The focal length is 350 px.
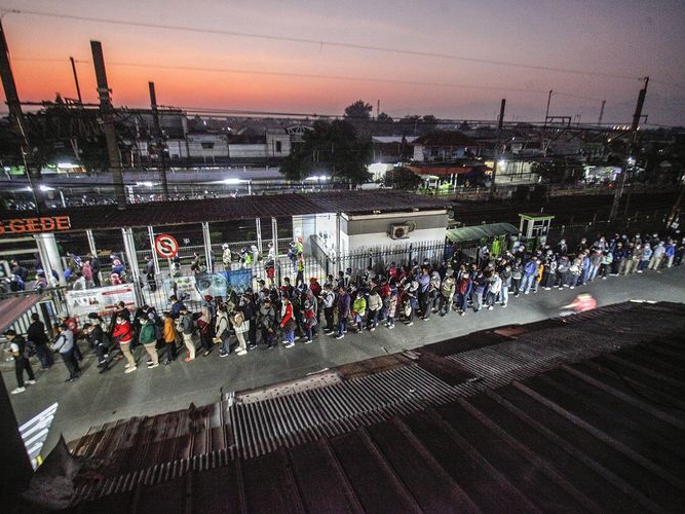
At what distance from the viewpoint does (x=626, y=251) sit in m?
15.5

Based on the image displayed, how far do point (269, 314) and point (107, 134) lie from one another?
1037cm

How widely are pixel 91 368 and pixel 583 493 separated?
11503 millimetres

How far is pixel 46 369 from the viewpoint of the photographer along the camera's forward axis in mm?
9838

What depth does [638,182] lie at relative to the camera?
1977 inches

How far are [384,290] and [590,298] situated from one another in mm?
9126

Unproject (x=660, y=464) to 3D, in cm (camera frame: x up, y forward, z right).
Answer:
(-184, 300, 283)

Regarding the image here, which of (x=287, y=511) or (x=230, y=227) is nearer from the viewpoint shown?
(x=287, y=511)

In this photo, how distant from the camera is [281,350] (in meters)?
10.7

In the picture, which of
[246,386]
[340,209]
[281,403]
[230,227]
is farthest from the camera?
[230,227]

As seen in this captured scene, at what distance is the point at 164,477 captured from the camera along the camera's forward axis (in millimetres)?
3044

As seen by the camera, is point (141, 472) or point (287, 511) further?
point (141, 472)

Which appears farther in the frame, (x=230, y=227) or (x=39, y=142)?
(x=230, y=227)

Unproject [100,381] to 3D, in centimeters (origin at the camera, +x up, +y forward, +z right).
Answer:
(-330, 930, -640)

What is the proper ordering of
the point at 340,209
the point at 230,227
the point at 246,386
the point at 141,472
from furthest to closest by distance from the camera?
the point at 230,227
the point at 340,209
the point at 246,386
the point at 141,472

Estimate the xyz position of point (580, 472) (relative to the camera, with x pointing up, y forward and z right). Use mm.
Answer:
(-1876, 2956, 2080)

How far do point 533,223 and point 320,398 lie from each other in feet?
60.8

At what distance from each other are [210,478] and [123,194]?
14.4 metres

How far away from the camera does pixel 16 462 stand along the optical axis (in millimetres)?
2123

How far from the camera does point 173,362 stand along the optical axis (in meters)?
10.1

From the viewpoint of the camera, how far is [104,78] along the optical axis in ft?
44.1

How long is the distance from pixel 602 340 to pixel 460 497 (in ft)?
16.6

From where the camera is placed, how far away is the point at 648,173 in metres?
49.4
